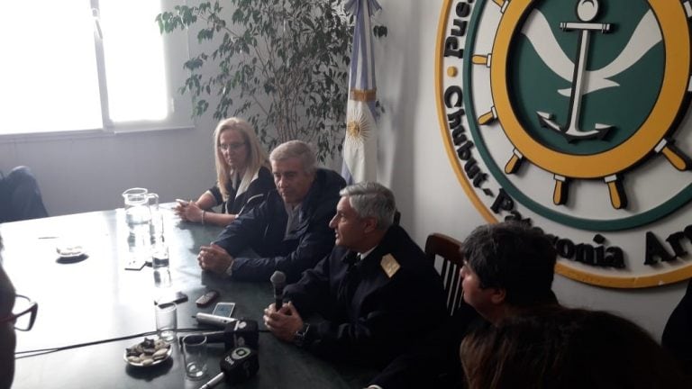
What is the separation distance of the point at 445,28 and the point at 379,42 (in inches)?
30.6

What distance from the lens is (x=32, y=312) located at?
119 centimetres

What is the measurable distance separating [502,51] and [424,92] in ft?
2.26

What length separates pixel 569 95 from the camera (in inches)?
81.4

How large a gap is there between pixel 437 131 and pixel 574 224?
38.6 inches

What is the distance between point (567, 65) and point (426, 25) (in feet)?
3.21

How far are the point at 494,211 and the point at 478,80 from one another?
621 millimetres

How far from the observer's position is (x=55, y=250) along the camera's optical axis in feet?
7.72

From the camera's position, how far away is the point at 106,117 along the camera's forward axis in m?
3.97

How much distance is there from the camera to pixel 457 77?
2.59 meters

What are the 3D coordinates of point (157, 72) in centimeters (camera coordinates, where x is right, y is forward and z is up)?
(-147, 405, 95)

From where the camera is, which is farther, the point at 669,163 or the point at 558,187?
the point at 558,187

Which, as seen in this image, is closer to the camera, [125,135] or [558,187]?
[558,187]

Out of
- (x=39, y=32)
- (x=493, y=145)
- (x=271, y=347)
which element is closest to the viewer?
(x=271, y=347)

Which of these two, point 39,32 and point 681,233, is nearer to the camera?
point 681,233

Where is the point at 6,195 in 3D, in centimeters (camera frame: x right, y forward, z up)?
(-215, 330, -1)

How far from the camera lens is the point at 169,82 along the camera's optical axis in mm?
4098

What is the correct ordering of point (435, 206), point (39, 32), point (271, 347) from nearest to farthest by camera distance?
point (271, 347), point (435, 206), point (39, 32)

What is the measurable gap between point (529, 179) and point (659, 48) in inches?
28.5

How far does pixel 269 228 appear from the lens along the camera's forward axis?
2512mm

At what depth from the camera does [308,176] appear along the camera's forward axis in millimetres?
2369

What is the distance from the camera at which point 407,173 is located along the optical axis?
3182 millimetres

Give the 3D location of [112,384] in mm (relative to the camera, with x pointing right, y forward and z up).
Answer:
(-615, 1370, -499)
